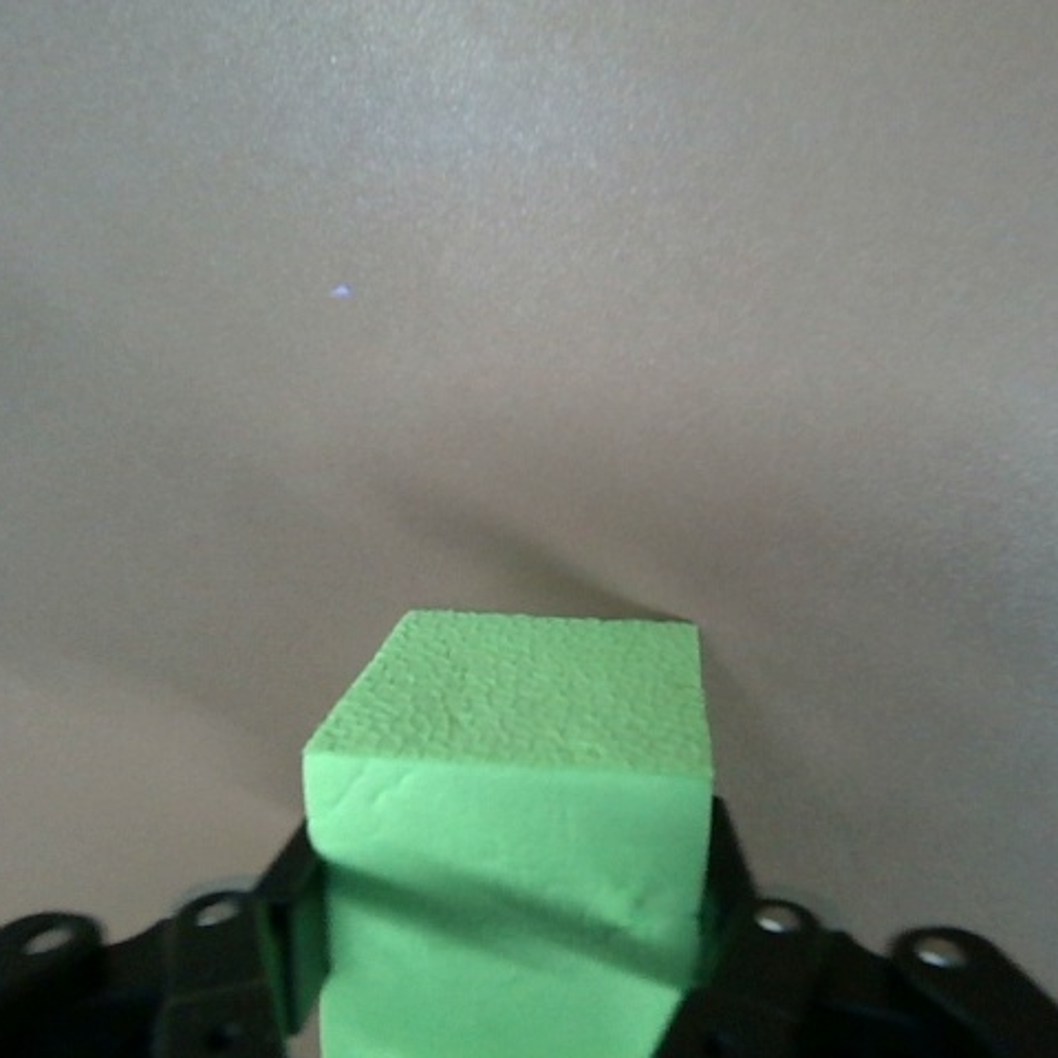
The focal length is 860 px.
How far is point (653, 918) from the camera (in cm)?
12.9
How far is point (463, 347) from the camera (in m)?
0.166
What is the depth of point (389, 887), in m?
0.131
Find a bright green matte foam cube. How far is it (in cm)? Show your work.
Pixel: (508, 781)
Edge pixels: (311, 834), (706, 834)
Apparent span = 706 - 311 = 395 px
Physical span ≈ 6.1 cm
Distance from the camera = focal length × physical span / apparent span = 860 × 6.1 / 395 = 13.3 cm
